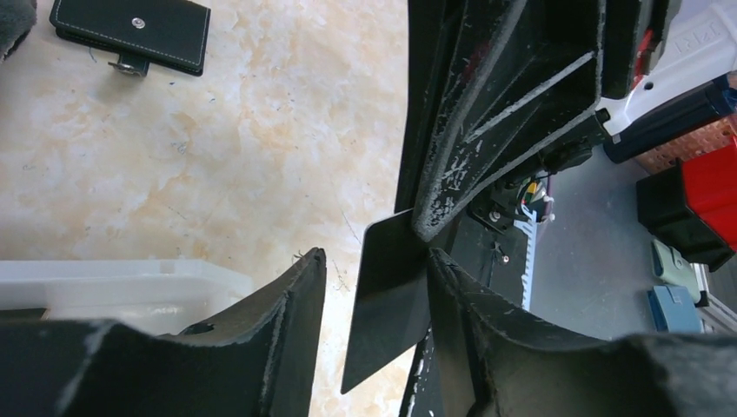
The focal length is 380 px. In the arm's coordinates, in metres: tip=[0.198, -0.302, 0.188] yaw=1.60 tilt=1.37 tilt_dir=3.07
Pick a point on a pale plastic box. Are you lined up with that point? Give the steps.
Pale plastic box: pixel (160, 294)
Spot straight below the gripper: (374, 257)
Gap right in the picture ≈ -0.081 m
Gap up in the picture ≈ 0.012 m (as if seen from straight overhead; perspective puts the point's pixel below the landing spot)
Picture right, in the arm's axes = (cos(yaw), sin(yaw)) = (cos(1.60), sin(1.60)) = (-0.029, 1.000)
Picture up, in the arm's axes = (-sin(yaw), cos(yaw)) = (-1.000, -0.029)
Move = gap right × picture right + gap up × picture up = -0.081 × (-0.029, 1.000) + 0.012 × (-1.000, -0.029) = (-0.010, -0.081) m
New position = tip + move = (0.198, -0.302) + (-0.010, -0.081) = (0.188, -0.383) m
Length of the move = √((-0.010)² + (-0.081)²) = 0.082 m
Lined up (within 0.02 m)? 0.082 ≥ 0.02, so no
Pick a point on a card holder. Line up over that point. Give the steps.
Card holder: pixel (152, 30)
Spot straight below the gripper: (374, 257)
Gap right in the picture ≈ -0.137 m
Gap up in the picture ≈ 0.220 m
Picture right, in the arm's axes = (cos(yaw), sin(yaw)) = (cos(1.60), sin(1.60)) = (-0.029, 1.000)
Picture up, in the arm's axes = (-sin(yaw), cos(yaw)) = (-1.000, -0.029)
Move = gap right × picture right + gap up × picture up = -0.137 × (-0.029, 1.000) + 0.220 × (-1.000, -0.029) = (-0.216, -0.143) m
New position = tip + move = (0.198, -0.302) + (-0.216, -0.143) = (-0.018, -0.445) m
Length of the move = √((-0.216)² + (-0.143)²) = 0.259 m
Already lined up (within 0.02 m)? 0.259 ≥ 0.02, so no
